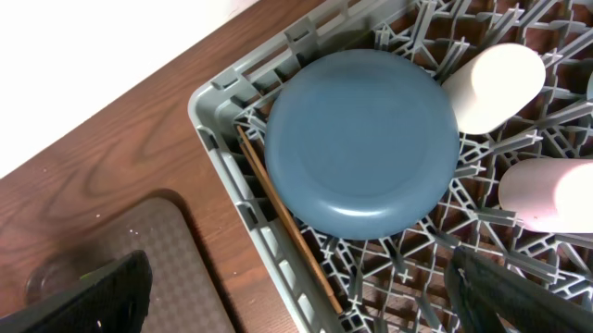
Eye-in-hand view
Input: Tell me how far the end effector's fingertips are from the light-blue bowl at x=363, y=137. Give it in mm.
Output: 197 millimetres
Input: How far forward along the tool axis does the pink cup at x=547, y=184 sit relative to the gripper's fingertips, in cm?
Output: 15.1 centimetres
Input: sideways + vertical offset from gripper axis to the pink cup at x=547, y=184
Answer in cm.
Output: Right: 21.2 centimetres, then down: 4.7 centimetres
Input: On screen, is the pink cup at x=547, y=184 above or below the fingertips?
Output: Above
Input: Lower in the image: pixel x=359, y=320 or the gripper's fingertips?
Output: Pixel x=359, y=320
